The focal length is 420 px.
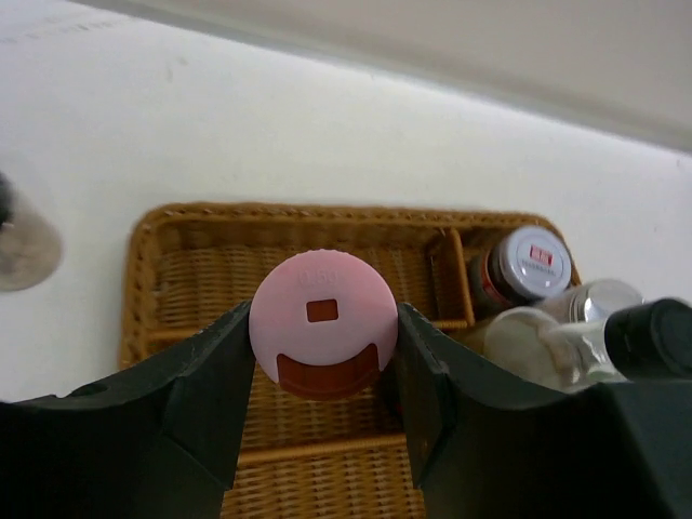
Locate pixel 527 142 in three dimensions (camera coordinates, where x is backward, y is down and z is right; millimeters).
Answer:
(-535, -158, 241)

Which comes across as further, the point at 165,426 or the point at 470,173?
the point at 470,173

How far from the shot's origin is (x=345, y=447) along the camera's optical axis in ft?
0.978

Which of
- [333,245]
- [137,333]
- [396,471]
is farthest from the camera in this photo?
[333,245]

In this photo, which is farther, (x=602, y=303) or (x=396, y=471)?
(x=396, y=471)

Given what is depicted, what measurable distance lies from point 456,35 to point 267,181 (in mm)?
292

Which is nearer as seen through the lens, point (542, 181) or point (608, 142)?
point (542, 181)

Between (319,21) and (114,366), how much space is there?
1.392ft

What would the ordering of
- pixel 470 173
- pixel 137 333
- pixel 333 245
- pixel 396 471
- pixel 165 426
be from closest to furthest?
pixel 165 426, pixel 137 333, pixel 396 471, pixel 333 245, pixel 470 173

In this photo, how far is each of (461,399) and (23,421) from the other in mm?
58

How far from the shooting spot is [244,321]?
0.126m

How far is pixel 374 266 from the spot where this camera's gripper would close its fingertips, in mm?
263

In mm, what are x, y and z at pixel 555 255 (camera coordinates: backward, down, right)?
(-349, -8, 181)

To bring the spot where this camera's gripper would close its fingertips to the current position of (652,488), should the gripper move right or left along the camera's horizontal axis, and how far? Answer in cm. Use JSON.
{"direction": "right", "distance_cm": 2.8}

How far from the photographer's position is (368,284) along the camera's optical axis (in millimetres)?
131

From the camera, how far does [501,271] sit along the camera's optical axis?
347 millimetres

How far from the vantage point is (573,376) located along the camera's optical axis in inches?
8.57

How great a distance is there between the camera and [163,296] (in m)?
0.348

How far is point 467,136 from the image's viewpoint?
51.0 centimetres

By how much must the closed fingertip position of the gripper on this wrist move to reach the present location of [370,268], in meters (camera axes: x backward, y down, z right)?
(0.017, -0.016, 0.015)

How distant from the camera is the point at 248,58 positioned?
0.465m

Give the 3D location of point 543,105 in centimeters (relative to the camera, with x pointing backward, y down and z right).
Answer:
(-56.9, -21.8, 28.0)

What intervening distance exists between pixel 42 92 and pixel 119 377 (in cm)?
43.1

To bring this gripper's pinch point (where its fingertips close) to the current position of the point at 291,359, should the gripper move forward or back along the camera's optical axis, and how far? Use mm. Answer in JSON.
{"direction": "back", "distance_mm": 23}

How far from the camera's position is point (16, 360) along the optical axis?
315 millimetres

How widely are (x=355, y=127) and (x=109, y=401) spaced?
1.467 ft

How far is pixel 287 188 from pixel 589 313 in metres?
0.284
